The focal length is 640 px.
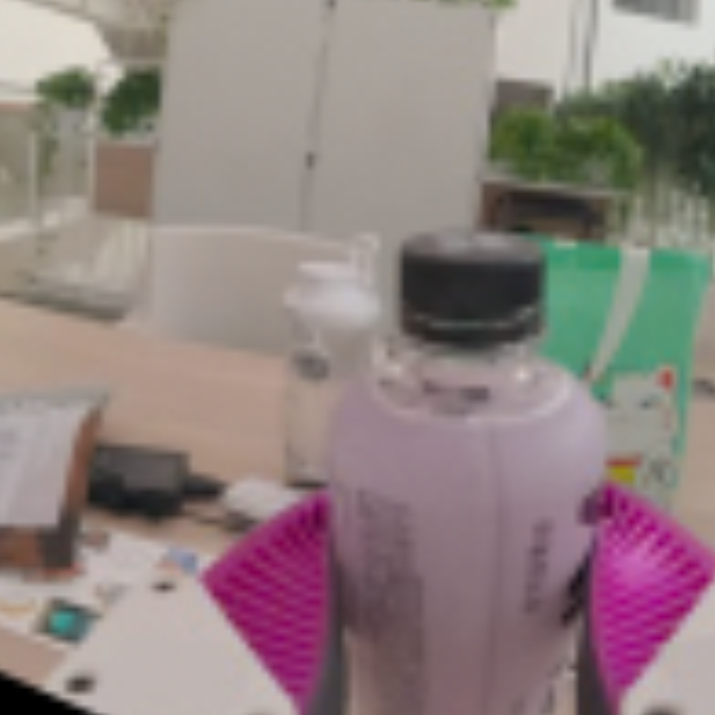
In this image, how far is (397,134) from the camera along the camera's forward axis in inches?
111.46

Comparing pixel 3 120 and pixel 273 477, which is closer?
pixel 273 477

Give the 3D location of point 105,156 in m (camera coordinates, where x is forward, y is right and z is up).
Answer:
(3.112, -1.384, 0.995)

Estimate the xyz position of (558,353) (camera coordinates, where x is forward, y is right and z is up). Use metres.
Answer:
(0.539, 0.173, 0.000)

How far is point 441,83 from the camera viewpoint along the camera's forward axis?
2739 millimetres

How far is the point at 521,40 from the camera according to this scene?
6.78 meters

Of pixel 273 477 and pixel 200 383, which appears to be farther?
pixel 200 383

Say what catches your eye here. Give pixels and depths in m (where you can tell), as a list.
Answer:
- white planter box [324, 105]: 2.811 m
- clear bottle [463, 536]

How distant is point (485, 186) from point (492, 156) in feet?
0.49

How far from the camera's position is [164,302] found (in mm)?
1033

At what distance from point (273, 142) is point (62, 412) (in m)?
2.53

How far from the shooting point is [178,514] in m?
0.55

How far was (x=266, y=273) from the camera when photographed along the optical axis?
1038mm

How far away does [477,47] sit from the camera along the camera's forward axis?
2.67 metres

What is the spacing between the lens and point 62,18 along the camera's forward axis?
4.72m

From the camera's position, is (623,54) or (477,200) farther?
(623,54)

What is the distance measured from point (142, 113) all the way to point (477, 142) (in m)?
1.78

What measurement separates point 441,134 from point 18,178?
12.423ft
